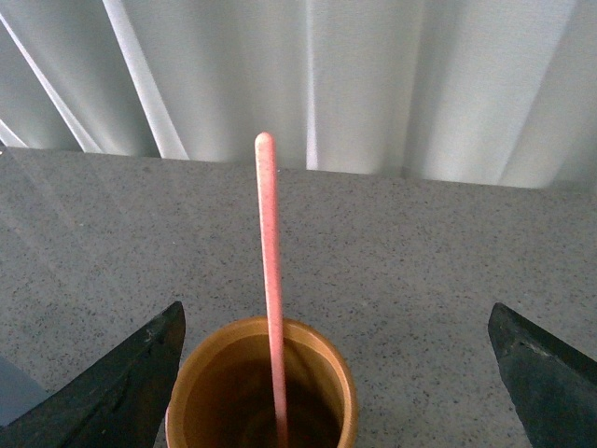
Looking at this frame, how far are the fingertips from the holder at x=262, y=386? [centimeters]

It measures 13.7 cm.

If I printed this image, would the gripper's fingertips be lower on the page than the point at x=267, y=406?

No.

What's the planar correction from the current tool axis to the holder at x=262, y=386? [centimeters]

It's 2.9 cm left and 11.7 cm down in the gripper's frame.

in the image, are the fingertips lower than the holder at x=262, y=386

No.

